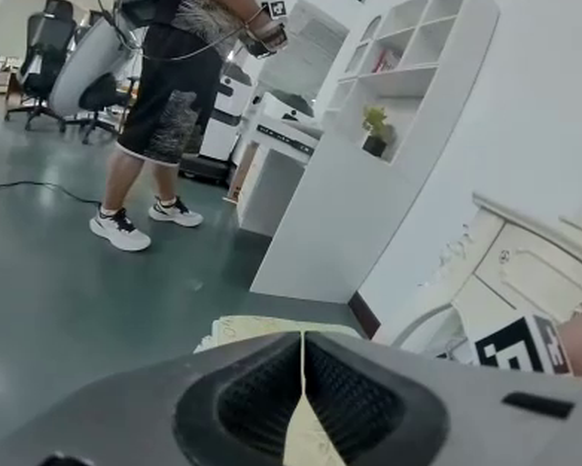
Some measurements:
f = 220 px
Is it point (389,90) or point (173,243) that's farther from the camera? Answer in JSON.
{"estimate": "point (389,90)"}
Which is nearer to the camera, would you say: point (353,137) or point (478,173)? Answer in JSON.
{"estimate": "point (478,173)"}
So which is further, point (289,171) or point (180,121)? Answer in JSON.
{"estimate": "point (289,171)"}
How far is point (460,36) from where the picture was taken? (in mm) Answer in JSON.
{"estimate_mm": 645}
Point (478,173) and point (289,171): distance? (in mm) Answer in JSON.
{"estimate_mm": 1035}
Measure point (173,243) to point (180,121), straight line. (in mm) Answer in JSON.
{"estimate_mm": 602}
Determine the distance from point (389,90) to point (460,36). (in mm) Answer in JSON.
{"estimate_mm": 602}
